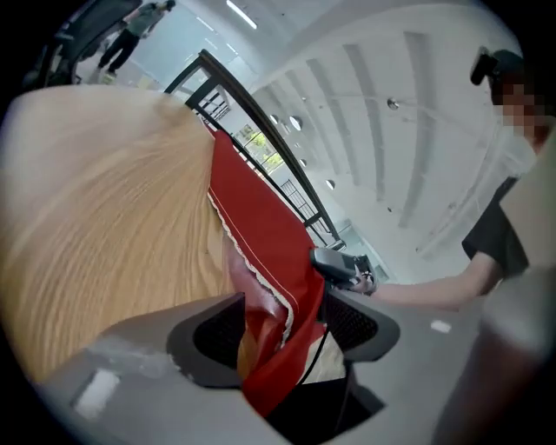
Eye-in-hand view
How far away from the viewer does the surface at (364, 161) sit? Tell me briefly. Depth: 4.16 meters.
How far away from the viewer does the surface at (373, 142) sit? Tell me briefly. Depth: 2.94 meters.
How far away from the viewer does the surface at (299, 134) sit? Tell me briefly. Depth: 6.07 meters.
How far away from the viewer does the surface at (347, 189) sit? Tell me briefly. Depth: 6.12 meters.
